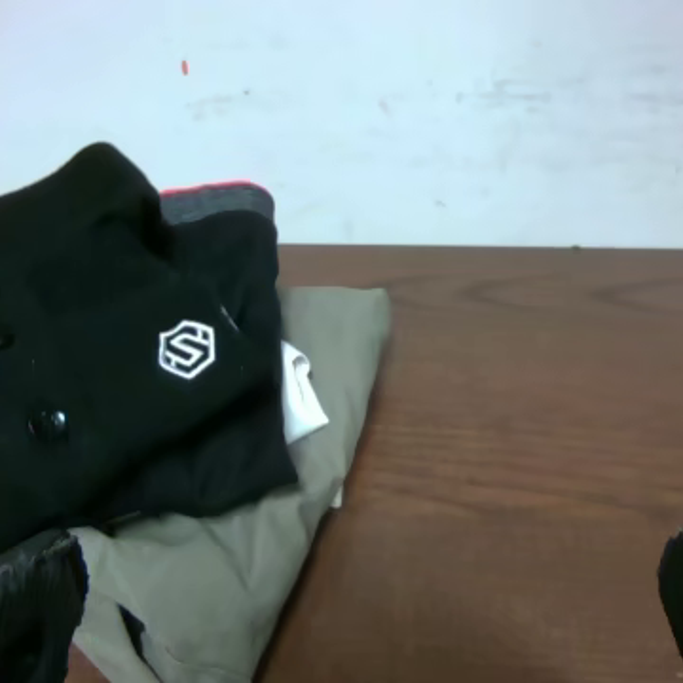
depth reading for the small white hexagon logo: 235 mm.
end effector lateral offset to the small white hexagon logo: Left 71 mm.
